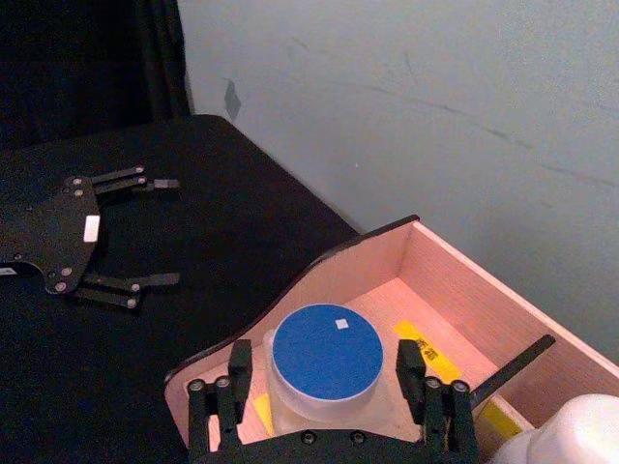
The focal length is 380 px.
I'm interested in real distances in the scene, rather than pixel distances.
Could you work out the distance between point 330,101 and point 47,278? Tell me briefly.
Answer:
I'd say 0.34 m.
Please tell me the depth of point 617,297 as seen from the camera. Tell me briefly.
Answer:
It's roughly 0.25 m from the lens.
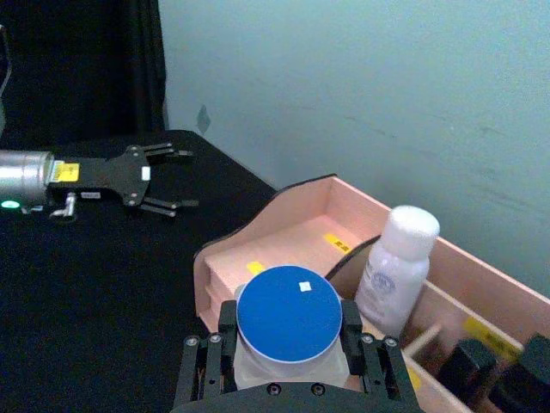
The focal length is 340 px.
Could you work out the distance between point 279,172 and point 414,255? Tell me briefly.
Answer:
I'd say 0.43 m.
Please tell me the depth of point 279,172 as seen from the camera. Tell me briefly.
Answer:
It's roughly 0.64 m from the lens.
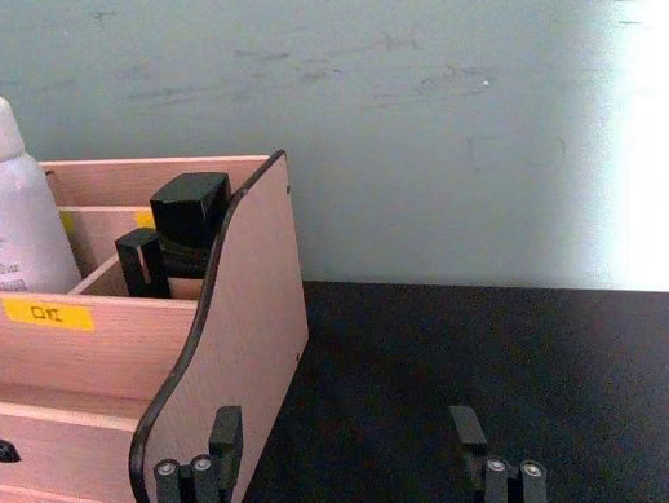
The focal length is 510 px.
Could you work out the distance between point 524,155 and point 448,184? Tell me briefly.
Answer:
I'd say 0.06 m.
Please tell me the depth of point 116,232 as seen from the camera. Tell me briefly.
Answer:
It's roughly 0.28 m from the lens.
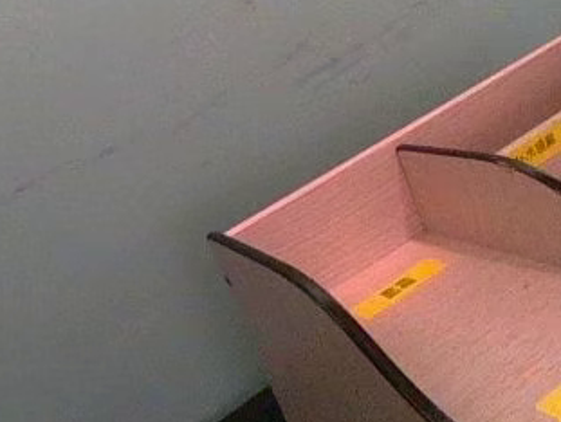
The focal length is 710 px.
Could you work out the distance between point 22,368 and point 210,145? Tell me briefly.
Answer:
I'd say 0.16 m.
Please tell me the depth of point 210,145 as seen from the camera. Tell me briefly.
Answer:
It's roughly 0.40 m from the lens.
